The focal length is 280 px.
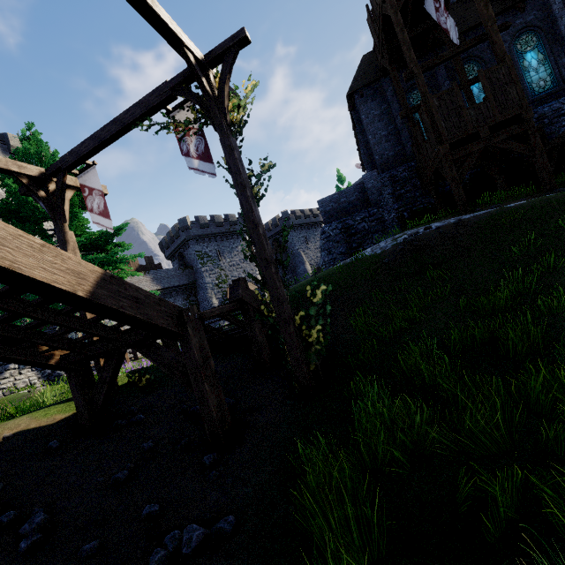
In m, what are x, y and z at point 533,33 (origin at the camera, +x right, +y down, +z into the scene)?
(14.45, -14.29, 16.25)

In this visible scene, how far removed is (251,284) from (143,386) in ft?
121

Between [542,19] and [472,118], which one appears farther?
[542,19]

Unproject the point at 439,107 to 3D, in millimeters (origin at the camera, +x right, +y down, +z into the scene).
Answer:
(6604, -7386, 11906)

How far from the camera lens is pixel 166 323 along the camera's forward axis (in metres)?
4.73

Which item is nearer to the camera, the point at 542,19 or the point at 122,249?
the point at 122,249

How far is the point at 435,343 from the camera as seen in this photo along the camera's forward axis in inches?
238

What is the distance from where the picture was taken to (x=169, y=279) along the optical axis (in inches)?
1513

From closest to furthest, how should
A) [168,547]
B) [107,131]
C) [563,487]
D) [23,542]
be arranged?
[563,487]
[168,547]
[23,542]
[107,131]

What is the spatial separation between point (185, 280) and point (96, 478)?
37.4 metres

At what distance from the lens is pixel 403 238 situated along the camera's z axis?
10.7 metres

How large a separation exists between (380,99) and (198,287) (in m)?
31.7

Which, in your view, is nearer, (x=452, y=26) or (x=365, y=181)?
(x=452, y=26)

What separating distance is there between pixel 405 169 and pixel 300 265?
35.5 metres

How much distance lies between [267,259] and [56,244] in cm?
970

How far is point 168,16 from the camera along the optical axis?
5.18 metres

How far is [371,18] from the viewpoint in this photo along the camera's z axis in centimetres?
1600

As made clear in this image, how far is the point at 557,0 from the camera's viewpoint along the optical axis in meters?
15.4

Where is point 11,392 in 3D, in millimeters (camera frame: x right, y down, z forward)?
(-19815, 8049, 20688)

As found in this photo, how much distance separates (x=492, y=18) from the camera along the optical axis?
1112 centimetres

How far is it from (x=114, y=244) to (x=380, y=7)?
16.8 meters

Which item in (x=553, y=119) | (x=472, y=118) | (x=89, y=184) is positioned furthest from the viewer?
(x=553, y=119)

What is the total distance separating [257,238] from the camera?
239 inches
